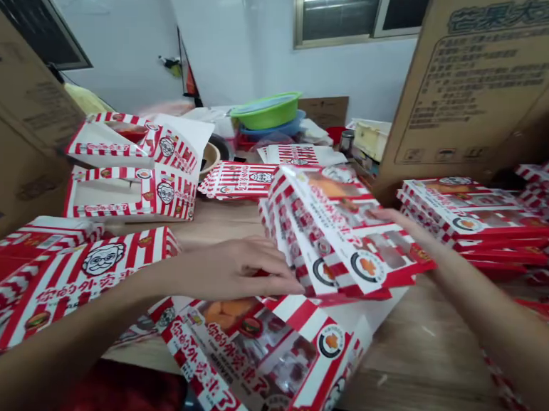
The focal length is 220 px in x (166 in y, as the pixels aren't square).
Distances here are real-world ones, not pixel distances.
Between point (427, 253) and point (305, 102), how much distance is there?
6.369 feet

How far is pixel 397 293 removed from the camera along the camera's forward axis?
1.302ft

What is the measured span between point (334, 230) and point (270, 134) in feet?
2.45

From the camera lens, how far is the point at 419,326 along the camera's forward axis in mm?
398

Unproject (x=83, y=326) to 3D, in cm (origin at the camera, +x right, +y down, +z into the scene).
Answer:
(-14.7, 12.2, 17.2)

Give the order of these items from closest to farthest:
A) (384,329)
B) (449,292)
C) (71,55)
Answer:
(449,292) → (384,329) → (71,55)

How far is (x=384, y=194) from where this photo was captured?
550 millimetres

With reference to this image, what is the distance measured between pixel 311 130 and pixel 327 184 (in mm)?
759

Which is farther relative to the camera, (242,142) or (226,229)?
(242,142)

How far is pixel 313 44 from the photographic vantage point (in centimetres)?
150.0

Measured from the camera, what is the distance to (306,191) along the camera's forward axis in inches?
10.61

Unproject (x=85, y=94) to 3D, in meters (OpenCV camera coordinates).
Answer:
(-1.133, -0.883, 1.199)

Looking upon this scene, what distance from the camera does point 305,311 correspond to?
0.20 m

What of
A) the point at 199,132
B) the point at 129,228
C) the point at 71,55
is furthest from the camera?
the point at 71,55

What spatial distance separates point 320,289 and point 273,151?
72.6 centimetres

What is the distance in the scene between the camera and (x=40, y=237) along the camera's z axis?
17.13 inches

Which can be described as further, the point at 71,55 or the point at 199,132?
the point at 71,55

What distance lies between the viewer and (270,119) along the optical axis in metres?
0.85

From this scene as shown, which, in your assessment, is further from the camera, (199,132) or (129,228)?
(199,132)

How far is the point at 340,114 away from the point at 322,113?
0.15 meters

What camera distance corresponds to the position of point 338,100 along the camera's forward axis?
176.2 centimetres

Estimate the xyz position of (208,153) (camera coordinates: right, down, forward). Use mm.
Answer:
(-260, -272, 845)

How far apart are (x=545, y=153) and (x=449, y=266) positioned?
42.1cm
